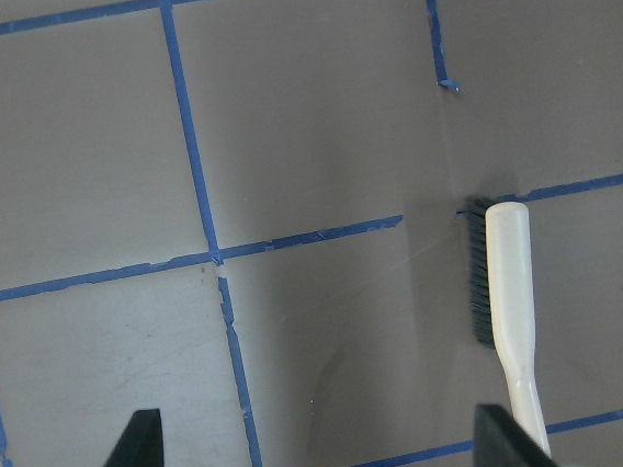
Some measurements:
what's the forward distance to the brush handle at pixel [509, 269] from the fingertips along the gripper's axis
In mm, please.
Around 300 millimetres.

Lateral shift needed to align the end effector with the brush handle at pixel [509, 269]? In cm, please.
Right by 20.0 centimetres.

